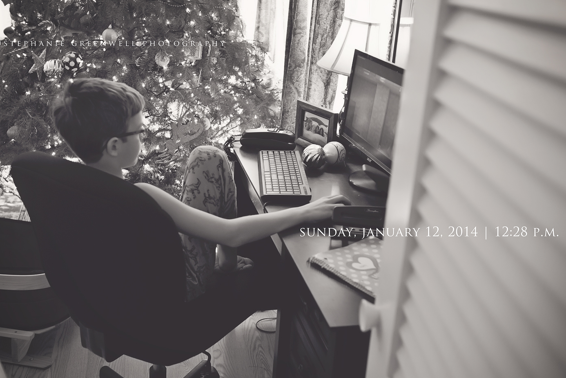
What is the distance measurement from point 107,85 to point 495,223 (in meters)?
1.02

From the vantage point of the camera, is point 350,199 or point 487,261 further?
point 350,199

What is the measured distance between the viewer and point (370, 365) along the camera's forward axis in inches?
26.7

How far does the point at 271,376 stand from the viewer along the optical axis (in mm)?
1738

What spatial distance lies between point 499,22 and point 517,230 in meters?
0.17

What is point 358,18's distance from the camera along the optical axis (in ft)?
6.82

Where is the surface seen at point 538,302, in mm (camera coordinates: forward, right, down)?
(329, 177, 79)

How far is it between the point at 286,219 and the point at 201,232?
0.76 feet

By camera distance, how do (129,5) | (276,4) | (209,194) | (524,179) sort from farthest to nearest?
1. (276,4)
2. (129,5)
3. (209,194)
4. (524,179)

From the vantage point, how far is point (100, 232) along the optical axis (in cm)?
99

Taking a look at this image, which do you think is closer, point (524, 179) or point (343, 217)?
point (524, 179)

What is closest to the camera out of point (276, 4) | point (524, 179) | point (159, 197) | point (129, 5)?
point (524, 179)

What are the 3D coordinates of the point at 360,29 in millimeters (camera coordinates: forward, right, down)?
(2049, 339, -699)

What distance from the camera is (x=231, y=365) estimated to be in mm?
1860

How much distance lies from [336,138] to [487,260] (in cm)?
160

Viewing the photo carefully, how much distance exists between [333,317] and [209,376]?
0.95 metres

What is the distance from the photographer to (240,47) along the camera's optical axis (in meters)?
2.65

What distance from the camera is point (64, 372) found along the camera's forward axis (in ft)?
5.75

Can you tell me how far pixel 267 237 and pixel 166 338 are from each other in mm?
818

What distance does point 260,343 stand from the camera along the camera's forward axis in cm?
200

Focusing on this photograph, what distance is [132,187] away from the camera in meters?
0.95

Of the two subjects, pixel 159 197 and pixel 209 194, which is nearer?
pixel 159 197

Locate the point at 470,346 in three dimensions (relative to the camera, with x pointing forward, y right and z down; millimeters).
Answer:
(409, 162, 136)
